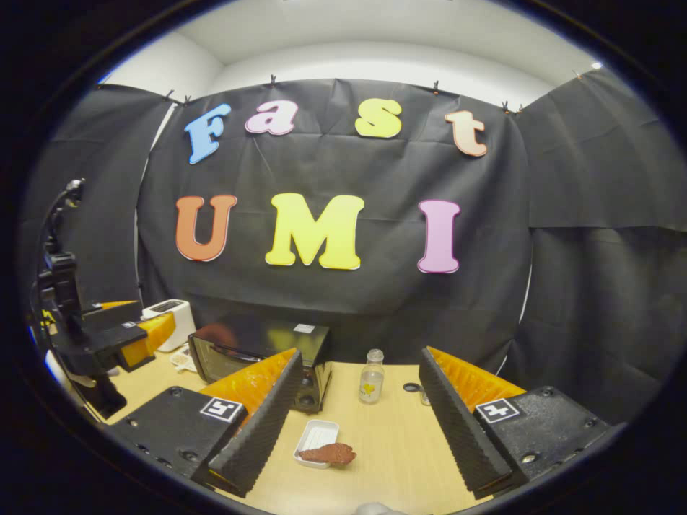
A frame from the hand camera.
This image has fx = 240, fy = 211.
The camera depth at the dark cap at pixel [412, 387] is fifty-four centimetres.
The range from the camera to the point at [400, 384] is fifty-seven centimetres.
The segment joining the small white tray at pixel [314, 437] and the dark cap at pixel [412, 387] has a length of thirty-three centimetres.
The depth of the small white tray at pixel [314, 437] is thirty-four centimetres.
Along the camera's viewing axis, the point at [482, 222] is seventy-seven centimetres out.
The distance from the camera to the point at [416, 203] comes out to seventy-nine centimetres.
